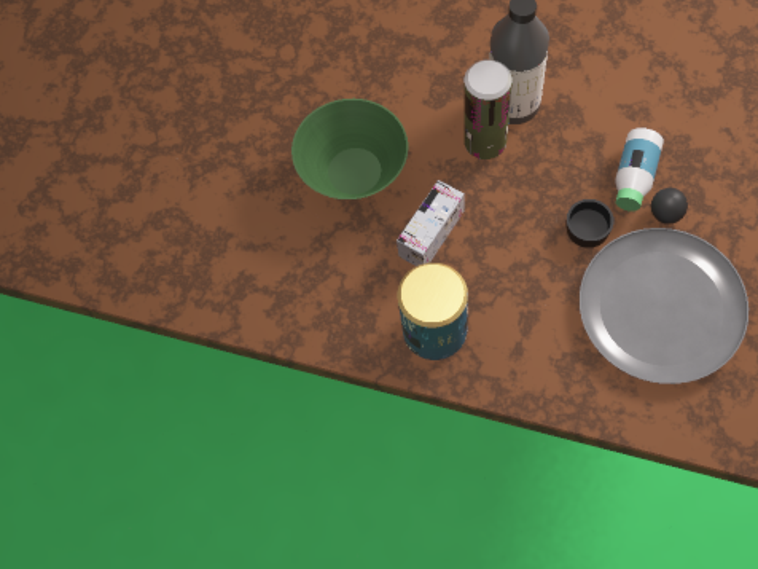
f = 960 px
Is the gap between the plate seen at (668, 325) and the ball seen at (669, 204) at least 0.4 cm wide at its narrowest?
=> Yep
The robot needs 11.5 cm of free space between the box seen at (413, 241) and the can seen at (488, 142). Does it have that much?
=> Nope
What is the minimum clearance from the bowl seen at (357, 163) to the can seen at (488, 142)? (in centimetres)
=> 7.1 cm
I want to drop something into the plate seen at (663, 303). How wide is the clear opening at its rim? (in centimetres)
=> 18.9 cm
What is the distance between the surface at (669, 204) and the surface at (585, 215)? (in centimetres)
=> 10.0 cm
